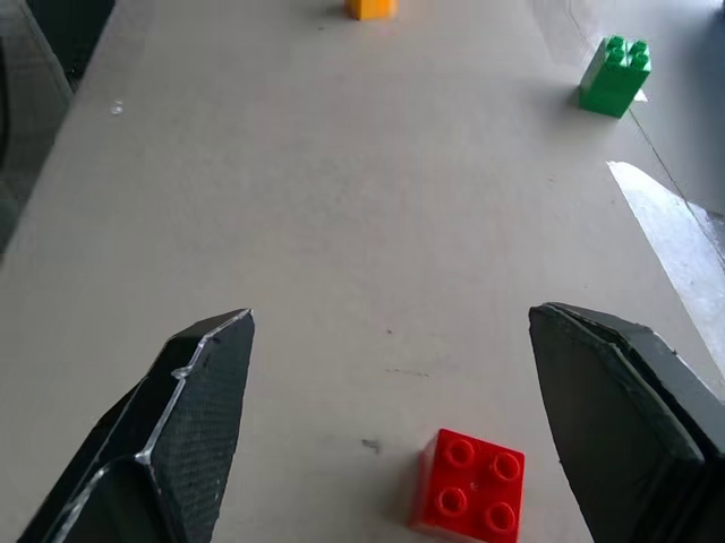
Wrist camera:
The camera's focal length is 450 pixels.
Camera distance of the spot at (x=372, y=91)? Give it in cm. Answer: 31.1 cm.
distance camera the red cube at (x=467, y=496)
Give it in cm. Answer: 14.8 cm.
